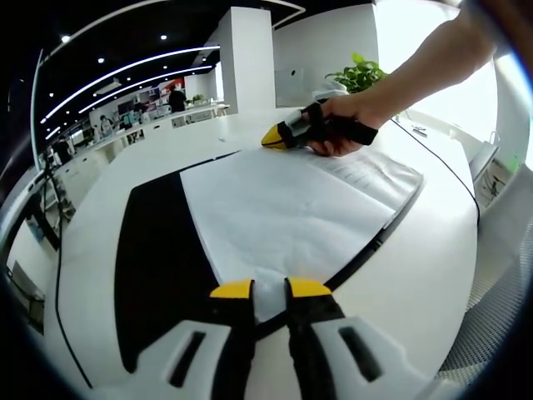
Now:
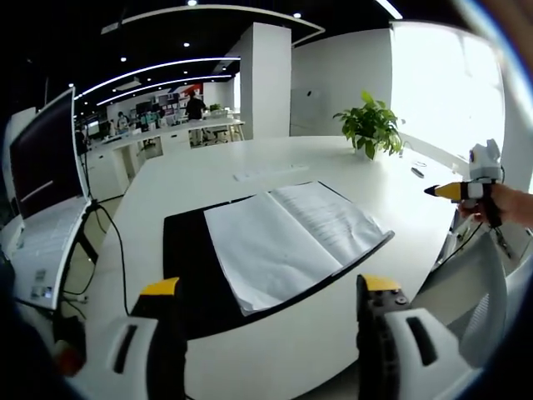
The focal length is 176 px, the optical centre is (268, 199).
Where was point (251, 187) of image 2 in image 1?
[239, 144]
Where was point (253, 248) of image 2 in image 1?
[251, 202]
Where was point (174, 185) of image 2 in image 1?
[150, 158]
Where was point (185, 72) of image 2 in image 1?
[165, 67]
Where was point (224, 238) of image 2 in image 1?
[205, 196]
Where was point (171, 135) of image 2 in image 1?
[153, 126]
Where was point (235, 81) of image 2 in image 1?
[216, 71]
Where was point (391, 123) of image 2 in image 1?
hidden
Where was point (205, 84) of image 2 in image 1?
[186, 78]
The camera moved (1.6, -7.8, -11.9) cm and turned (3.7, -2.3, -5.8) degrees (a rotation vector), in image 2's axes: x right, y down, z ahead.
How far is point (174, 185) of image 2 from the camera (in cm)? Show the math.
In image 1: (150, 158)
Lens distortion: too large to triangulate
Depth ≈ 56.8 cm
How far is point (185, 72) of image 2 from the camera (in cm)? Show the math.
In image 1: (165, 67)
Lens distortion: too large to triangulate
Depth ≈ 467.8 cm
